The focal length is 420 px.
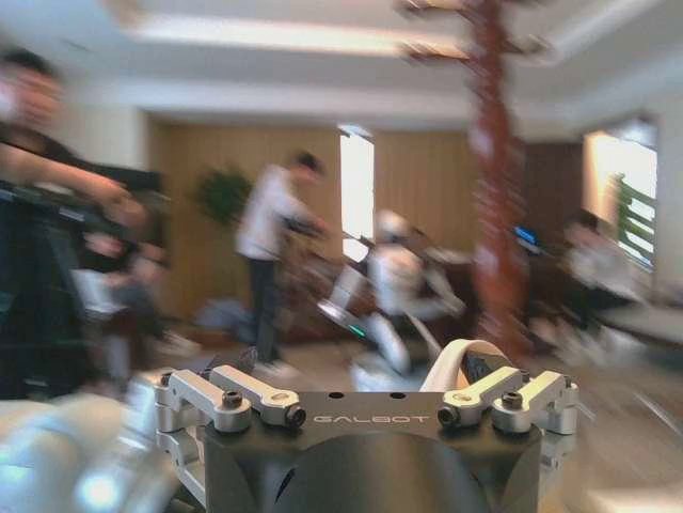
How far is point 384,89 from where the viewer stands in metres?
4.252

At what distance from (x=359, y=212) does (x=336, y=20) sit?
2291 millimetres

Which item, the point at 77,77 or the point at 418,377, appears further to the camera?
the point at 77,77

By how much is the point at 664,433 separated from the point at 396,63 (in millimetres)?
3181

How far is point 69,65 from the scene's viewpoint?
11.829ft

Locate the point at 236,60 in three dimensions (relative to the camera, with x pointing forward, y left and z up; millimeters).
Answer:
(3536, 855, 1690)

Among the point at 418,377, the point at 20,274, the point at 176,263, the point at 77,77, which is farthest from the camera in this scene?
the point at 176,263

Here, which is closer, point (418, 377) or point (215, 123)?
point (418, 377)

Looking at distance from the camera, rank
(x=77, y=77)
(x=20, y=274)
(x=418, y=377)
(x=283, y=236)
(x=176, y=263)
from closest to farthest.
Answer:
(x=20, y=274) → (x=418, y=377) → (x=283, y=236) → (x=77, y=77) → (x=176, y=263)

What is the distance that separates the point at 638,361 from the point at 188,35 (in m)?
4.220

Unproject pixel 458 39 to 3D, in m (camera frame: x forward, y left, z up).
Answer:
(3.377, -0.989, 1.790)

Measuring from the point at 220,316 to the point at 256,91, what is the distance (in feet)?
7.510

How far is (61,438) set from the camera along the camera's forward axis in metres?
0.306

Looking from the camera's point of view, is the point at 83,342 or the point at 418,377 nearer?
the point at 83,342

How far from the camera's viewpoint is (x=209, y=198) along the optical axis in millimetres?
4098

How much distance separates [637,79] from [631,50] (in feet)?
1.977

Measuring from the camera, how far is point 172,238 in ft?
15.200

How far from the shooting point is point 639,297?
3266mm

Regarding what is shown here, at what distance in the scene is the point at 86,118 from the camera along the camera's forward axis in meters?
4.040

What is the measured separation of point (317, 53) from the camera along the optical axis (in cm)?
340.7

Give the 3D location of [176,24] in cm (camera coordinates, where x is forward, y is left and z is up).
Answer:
(312.3, 120.8, 177.1)

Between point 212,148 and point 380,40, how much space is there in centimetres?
227.2

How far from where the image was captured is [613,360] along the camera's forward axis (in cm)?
318.7
